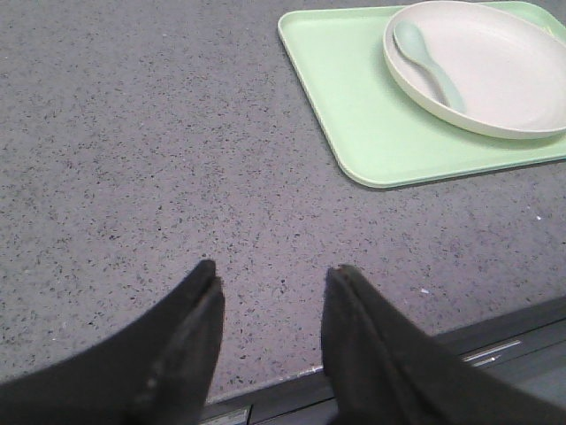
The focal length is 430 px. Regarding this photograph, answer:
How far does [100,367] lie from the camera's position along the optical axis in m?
0.068

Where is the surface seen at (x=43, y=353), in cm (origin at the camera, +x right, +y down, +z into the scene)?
(-14.5, 9.7, 26.4)

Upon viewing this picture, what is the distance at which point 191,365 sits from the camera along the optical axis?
8.7 cm

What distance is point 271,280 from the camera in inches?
12.21

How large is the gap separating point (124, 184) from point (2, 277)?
0.340 ft

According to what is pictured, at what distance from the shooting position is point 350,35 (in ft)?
1.670

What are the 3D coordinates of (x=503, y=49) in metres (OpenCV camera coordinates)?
(0.260, -0.169, 0.516)

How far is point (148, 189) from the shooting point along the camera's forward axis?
0.346 meters

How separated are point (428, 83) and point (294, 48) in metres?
0.149

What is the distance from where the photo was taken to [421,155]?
40.0 cm

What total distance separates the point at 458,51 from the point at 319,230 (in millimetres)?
308

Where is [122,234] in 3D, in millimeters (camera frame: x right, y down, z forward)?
(-118, 30, 320)

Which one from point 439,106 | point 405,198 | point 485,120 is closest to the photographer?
point 405,198

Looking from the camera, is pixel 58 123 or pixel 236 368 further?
pixel 58 123

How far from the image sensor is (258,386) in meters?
0.265

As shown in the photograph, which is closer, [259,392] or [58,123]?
[259,392]

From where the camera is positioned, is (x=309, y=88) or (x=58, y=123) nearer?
(x=58, y=123)

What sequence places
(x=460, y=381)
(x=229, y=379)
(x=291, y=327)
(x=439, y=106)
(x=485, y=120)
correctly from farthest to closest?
(x=485, y=120) → (x=439, y=106) → (x=291, y=327) → (x=229, y=379) → (x=460, y=381)

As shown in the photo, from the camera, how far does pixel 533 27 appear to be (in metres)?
0.511

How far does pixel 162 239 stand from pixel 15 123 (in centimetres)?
17.7

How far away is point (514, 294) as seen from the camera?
12.75 inches

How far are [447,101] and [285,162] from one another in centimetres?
17.6

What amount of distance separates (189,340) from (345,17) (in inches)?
20.29
